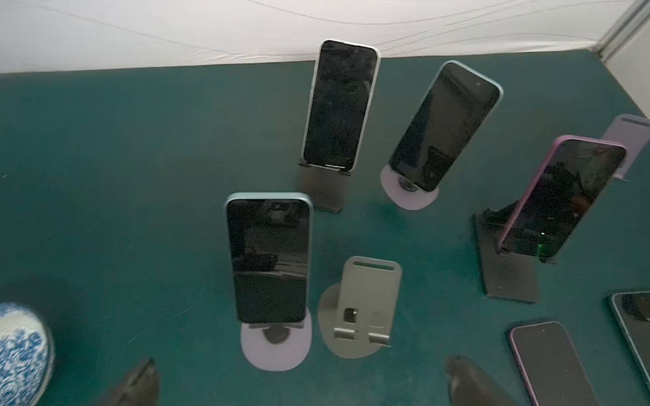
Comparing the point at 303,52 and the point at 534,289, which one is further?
the point at 303,52

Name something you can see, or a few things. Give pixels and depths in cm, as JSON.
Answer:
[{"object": "empty grey stand", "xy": [370, 284], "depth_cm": 34.8}, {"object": "black stand", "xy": [507, 274], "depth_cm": 46.4}, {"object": "blue-edged phone", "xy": [269, 258], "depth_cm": 29.8}, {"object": "dark stand", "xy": [321, 191], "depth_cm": 48.8}, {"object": "purple phone", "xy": [564, 197], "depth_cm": 38.4}, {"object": "white-edged phone", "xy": [338, 104], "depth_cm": 40.9}]

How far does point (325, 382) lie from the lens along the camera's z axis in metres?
0.39

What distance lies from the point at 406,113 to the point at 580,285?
335 mm

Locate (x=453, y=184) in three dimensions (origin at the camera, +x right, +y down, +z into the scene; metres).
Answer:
(0.194, -0.028, 0.529)

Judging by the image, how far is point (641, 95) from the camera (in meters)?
0.70

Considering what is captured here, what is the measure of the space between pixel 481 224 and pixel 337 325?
26.4 cm

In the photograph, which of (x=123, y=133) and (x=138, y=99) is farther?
(x=138, y=99)

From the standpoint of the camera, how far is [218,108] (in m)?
0.54

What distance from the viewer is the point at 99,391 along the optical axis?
0.35 meters

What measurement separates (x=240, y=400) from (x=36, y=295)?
273mm

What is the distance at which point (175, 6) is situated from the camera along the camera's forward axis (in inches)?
19.71

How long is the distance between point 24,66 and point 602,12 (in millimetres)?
1068

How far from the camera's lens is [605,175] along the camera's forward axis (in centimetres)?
36.7

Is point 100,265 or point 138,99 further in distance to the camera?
point 138,99

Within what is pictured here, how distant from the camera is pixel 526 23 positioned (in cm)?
65.6

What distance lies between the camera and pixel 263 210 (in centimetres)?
26.9

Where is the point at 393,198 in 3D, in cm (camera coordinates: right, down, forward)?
(9.8, -0.8, 50.3)
